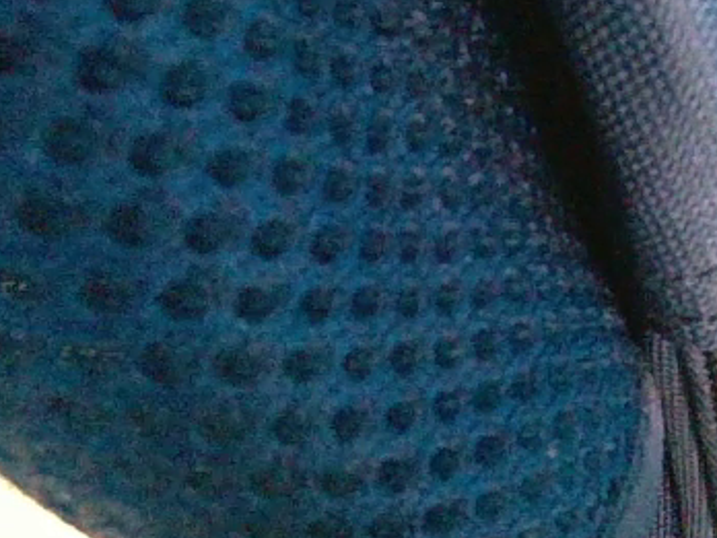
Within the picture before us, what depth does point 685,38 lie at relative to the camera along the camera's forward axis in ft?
0.190

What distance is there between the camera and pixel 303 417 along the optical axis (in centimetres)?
5.0

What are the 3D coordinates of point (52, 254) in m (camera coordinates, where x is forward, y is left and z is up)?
(0.045, 0.016, 0.001)

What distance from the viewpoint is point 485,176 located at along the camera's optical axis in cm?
6.2

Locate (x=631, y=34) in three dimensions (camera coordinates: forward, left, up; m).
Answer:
(0.058, -0.021, 0.018)

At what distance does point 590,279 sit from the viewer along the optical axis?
0.070m

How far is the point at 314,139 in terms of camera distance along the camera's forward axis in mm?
51

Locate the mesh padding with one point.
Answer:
(231,238)

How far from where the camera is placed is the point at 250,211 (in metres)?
0.047

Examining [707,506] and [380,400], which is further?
[707,506]

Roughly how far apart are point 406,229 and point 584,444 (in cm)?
2.4

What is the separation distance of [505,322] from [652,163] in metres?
0.019

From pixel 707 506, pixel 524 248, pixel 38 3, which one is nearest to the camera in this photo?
pixel 38 3

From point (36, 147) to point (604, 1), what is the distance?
4.0 cm

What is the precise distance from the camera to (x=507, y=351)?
60 mm

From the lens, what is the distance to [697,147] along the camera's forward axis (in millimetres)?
63

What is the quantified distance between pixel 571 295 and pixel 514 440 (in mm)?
15

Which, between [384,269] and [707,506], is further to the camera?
[707,506]
